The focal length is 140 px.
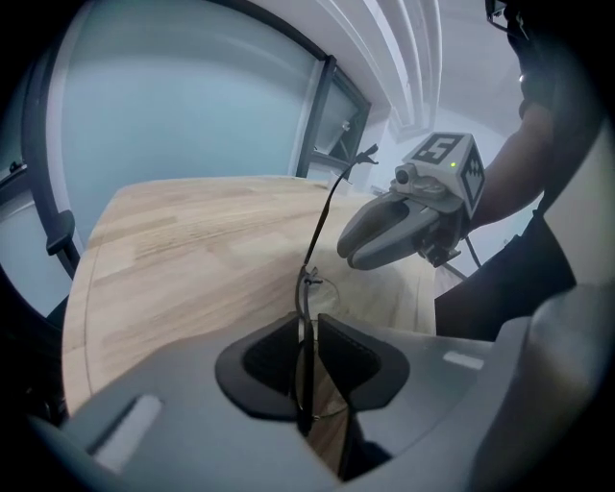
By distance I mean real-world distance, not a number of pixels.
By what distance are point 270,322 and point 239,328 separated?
0.093 ft

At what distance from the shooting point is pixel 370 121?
4.702ft

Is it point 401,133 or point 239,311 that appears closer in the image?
point 239,311

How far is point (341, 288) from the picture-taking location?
168mm

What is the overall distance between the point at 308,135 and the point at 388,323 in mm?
1344

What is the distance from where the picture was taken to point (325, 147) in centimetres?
165.4

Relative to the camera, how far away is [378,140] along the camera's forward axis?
148.4cm

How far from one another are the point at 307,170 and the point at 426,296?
1.315m

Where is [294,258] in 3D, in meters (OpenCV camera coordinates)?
(-0.017, 0.018, 0.194)

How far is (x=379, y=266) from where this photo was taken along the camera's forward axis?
138 mm

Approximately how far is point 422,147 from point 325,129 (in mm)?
1754

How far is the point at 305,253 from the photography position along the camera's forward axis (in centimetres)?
20.9

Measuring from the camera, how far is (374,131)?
1.461 m

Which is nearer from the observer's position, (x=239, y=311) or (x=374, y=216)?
(x=239, y=311)

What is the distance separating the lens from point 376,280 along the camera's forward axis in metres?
0.196

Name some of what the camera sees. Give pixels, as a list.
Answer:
- glasses (307, 288)
- glass wall (191, 106)

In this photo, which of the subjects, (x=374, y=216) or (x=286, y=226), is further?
(x=286, y=226)

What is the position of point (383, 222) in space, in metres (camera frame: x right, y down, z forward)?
(0.101, -0.029, 0.177)
